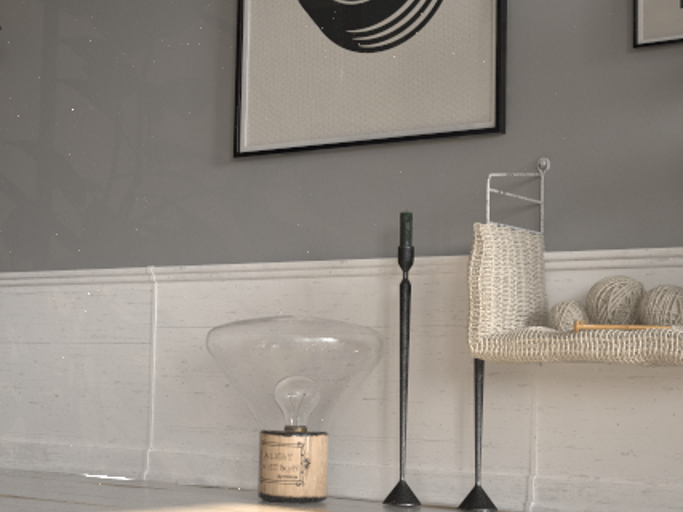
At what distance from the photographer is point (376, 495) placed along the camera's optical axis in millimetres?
3503

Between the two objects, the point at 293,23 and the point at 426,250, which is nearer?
the point at 426,250

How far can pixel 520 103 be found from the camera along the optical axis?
340 centimetres

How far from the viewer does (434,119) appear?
351 cm

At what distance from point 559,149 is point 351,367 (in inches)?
27.6

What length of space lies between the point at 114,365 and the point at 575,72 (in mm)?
1591

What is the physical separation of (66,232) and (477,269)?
5.18ft

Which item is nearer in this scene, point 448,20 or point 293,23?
point 448,20

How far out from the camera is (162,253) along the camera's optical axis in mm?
4003

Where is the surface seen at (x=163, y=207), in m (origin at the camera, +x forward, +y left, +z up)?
(4.01, 0.51, 0.14)

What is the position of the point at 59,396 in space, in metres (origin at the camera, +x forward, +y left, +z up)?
(4.18, 0.84, -0.42)

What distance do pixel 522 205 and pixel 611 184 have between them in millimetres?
225

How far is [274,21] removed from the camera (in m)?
3.81

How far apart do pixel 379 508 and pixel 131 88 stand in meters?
1.54

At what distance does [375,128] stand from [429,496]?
93 centimetres

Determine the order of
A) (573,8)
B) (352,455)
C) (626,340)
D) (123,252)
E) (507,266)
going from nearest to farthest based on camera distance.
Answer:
(626,340) → (507,266) → (573,8) → (352,455) → (123,252)

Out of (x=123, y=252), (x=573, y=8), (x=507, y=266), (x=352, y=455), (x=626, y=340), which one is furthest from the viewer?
(x=123, y=252)

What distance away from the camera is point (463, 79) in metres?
3.47

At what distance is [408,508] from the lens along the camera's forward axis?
3.30 m

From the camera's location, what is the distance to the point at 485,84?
3435 mm

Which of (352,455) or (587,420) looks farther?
(352,455)

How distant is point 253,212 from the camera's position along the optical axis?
3.83 meters

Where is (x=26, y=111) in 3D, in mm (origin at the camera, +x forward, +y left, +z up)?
(4371, 986, 453)
